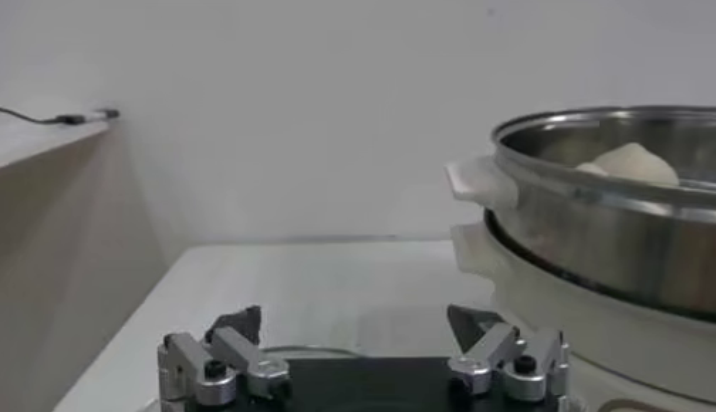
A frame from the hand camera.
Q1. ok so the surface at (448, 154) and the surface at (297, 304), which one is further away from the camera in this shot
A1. surface at (448, 154)

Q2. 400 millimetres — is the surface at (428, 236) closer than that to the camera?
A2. nope

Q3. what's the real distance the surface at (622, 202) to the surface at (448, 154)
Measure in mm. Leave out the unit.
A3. 424

